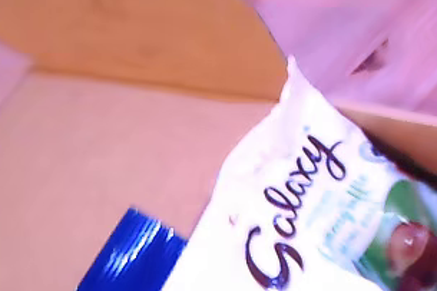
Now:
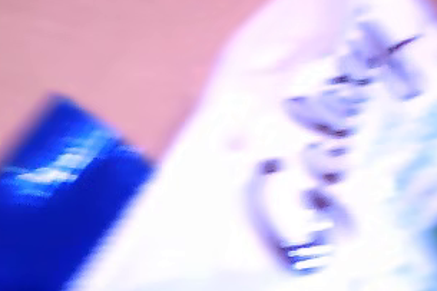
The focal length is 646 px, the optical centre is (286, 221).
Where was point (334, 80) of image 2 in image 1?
[289, 177]
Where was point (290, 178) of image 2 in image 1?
[266, 237]
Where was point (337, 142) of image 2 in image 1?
[293, 212]
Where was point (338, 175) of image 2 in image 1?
[295, 232]
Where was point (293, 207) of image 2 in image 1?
[269, 254]
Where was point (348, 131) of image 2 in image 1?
[300, 204]
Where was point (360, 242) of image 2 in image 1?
[311, 270]
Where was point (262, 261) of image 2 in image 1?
[254, 286]
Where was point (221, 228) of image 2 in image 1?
[229, 269]
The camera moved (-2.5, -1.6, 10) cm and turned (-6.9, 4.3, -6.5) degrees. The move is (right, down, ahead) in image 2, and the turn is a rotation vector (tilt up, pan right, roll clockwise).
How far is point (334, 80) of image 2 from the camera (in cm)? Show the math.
Match in image 1: (289, 177)
Lens distortion: small
With the camera's turn undone = (289, 177) rotated by (6.9, -4.3, 6.5) degrees = (250, 96)
Parallax in x = 250 - 334 = -84 px
Pixels from centre = 250 - 286 = -36 px
Depth = (focal length × move right - pixels from centre × move ahead) / parallax = (646 × (-2.5) - (-36) × 10) / (-84) = (-1615 - (-360)) / (-84) = -1255 / (-84) = 14.9 cm
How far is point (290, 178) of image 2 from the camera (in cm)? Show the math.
Match in image 1: (266, 237)
Lens distortion: small
With the camera's turn undone = (266, 237) rotated by (6.9, -4.3, 6.5) degrees = (220, 154)
Parallax in x = 220 - 290 = -70 px
Pixels from centre = 220 - 286 = -66 px
Depth = (focal length × move right - pixels from centre × move ahead) / parallax = (646 × (-2.5) - (-66) × 10) / (-70) = (-1615 - (-660)) / (-70) = -955 / (-70) = 13.6 cm
